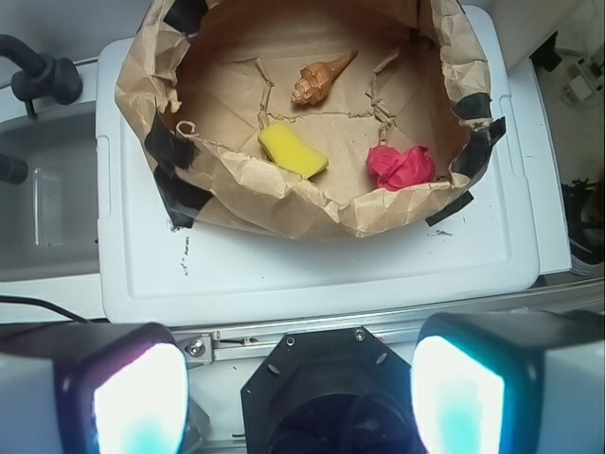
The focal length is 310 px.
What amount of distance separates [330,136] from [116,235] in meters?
0.23

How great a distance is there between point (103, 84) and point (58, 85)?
0.04m

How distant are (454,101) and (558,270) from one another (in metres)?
0.21

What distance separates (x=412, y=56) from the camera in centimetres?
29.2

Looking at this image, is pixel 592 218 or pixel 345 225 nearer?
pixel 345 225

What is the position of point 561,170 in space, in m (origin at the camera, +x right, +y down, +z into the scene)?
(0.270, -0.060, 0.286)

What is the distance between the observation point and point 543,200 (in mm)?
284

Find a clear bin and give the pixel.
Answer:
(47, 207)

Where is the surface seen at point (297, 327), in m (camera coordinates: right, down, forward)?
(0.009, 0.087, 0.282)

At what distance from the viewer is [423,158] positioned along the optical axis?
9.74 inches

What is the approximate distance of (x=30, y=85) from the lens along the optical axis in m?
0.29

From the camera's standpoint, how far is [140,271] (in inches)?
11.55

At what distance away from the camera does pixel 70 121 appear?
317mm

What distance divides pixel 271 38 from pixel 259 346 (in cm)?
29.8

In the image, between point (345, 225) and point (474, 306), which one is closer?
point (345, 225)

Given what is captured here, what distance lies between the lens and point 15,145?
1.046 feet

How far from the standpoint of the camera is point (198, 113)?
305 millimetres

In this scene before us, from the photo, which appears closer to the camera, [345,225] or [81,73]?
[345,225]

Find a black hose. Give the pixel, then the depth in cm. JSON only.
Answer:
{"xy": [38, 70], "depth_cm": 28.1}
